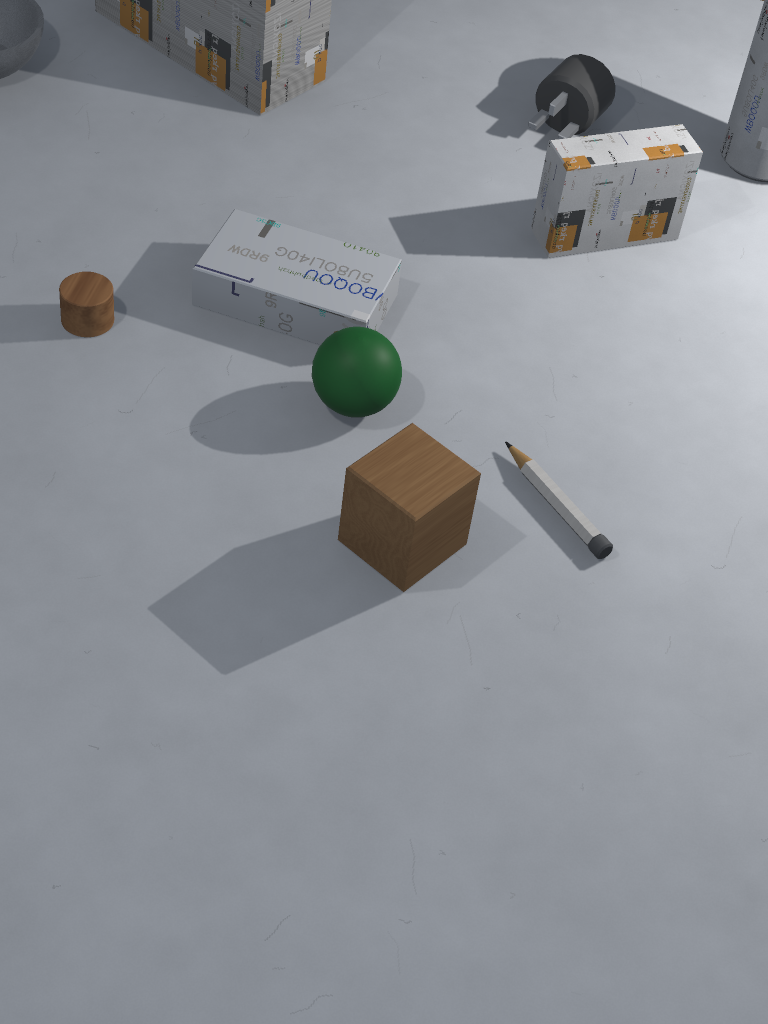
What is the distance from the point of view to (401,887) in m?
0.716

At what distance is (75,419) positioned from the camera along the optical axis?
0.883 meters

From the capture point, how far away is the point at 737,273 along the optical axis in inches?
40.20

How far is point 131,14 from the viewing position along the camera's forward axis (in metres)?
1.119

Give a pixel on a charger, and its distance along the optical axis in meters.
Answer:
(574,96), 1.076 meters

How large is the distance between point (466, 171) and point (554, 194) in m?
0.096

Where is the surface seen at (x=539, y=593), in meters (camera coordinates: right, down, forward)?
(0.078, 0.041, 0.834)

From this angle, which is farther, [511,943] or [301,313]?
[301,313]

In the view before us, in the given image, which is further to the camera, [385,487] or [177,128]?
[177,128]

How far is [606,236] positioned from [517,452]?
197 millimetres

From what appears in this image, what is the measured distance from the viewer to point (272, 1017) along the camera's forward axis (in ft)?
2.201

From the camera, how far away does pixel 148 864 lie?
711 mm

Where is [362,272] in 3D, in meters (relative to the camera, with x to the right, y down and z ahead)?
(-0.012, -0.136, 0.944)

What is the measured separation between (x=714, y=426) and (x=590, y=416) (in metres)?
0.070

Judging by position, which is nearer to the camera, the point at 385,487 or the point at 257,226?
the point at 385,487

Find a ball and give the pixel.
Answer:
(356, 372)

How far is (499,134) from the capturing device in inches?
43.09

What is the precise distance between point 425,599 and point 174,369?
0.670 feet

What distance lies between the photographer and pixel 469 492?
81.4cm
